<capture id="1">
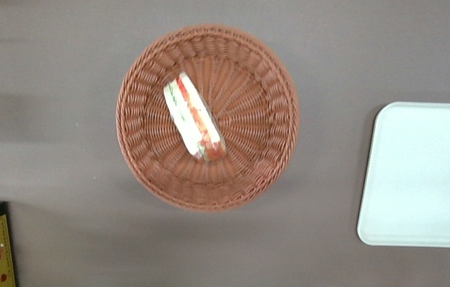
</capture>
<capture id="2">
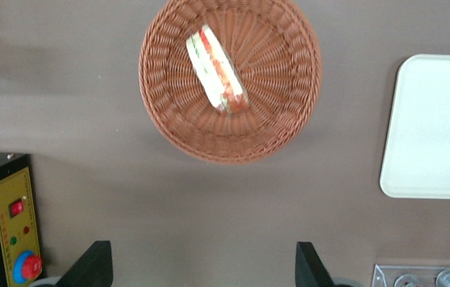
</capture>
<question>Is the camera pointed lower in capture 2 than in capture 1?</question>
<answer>yes</answer>
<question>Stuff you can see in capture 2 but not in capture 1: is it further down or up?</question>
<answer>down</answer>
